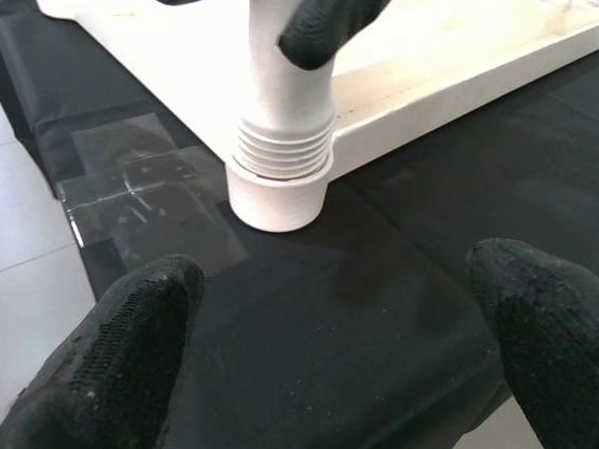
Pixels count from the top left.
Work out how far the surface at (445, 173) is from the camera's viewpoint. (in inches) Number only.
12.5
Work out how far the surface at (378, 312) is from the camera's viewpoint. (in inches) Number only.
9.4
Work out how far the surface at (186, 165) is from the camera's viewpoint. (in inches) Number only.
12.5
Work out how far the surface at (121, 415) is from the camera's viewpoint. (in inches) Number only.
2.5
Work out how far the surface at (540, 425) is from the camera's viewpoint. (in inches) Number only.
2.9
